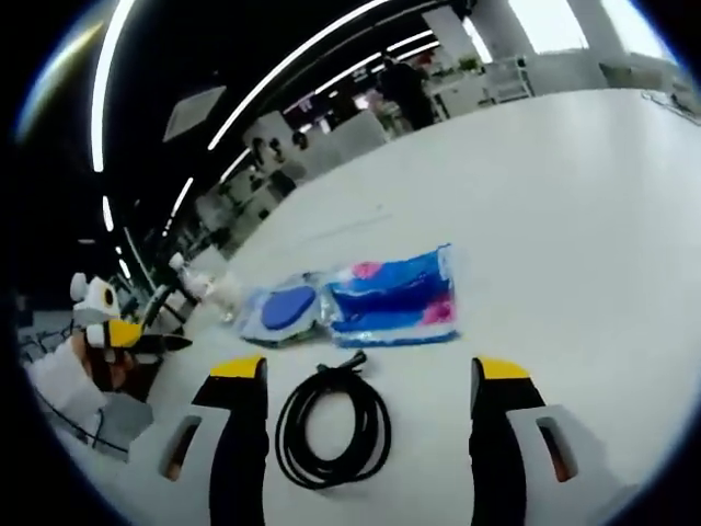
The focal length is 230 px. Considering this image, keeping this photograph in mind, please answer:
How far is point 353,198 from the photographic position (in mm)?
538

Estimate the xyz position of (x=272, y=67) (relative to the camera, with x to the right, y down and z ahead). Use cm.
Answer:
(-159.7, -337.6, 285.5)

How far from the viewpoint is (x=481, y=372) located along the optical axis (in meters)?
0.080

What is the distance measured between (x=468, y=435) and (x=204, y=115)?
3.884 meters

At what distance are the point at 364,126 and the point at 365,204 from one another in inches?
27.22

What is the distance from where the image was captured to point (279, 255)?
52.5 centimetres

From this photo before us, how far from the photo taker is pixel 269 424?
18.2 centimetres

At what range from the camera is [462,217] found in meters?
0.270

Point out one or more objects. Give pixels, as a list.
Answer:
- coiled black cable (332, 430)

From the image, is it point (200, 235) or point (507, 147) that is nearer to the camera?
point (507, 147)

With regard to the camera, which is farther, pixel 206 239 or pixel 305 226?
pixel 206 239

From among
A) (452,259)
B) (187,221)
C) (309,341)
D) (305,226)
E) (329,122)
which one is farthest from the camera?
(187,221)

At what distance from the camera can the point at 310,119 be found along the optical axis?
126.05 inches

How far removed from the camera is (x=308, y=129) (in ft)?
10.745

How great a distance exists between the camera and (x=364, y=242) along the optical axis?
35.4 centimetres

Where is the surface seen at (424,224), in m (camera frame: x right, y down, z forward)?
(0.085, -0.045, 0.305)

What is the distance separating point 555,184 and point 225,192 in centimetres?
536.9

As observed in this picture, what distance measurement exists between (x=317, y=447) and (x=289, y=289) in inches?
9.62
